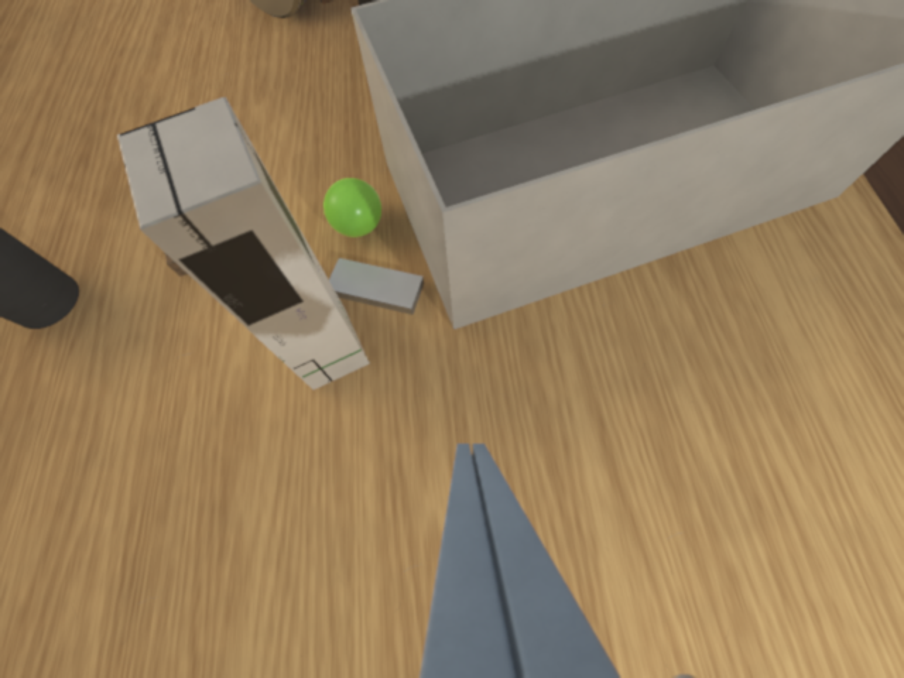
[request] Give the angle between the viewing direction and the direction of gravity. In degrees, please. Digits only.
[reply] 24
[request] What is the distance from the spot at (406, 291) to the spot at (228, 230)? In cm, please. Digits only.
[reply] 16.8
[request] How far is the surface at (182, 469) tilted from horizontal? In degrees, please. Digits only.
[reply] 0
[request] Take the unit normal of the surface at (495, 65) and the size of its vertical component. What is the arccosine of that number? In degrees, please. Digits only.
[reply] 90
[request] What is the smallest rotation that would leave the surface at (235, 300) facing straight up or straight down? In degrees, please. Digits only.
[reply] 90
